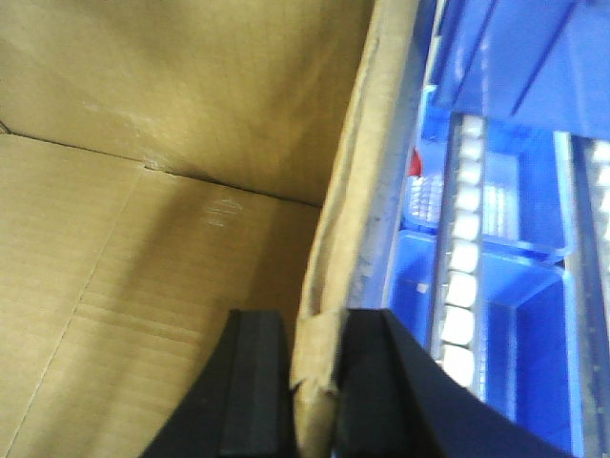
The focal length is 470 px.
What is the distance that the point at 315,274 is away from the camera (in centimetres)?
11.4

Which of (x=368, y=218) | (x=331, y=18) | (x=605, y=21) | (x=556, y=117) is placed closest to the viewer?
(x=368, y=218)

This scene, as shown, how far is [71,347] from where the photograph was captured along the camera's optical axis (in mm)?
284

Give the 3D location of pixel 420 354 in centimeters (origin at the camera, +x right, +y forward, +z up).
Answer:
(2.3, 9.2, -2.7)

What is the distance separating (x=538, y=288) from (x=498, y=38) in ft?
1.962

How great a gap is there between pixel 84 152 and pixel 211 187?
0.101 meters

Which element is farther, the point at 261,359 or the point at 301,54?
the point at 301,54

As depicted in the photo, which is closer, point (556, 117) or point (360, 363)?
point (360, 363)

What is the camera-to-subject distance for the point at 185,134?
30.7cm

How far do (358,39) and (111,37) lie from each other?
0.134 metres

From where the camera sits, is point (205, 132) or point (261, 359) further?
point (205, 132)

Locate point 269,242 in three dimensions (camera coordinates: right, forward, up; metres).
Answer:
(-0.024, 0.327, -0.020)

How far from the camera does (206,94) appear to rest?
0.272 metres

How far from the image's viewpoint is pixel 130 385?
0.903 ft

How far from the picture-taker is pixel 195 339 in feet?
0.948

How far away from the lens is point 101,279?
1.005 ft

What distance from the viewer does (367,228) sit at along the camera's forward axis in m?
0.122

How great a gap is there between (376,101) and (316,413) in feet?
0.284

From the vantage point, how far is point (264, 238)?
32.9cm

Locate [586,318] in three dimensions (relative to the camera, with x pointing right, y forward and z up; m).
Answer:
(0.275, 0.461, -0.101)

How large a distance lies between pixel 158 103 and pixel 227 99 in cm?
4.9

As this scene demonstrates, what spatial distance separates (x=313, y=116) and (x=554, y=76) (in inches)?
12.70

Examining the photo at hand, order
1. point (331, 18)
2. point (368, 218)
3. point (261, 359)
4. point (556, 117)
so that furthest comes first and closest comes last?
point (556, 117) > point (331, 18) > point (368, 218) > point (261, 359)
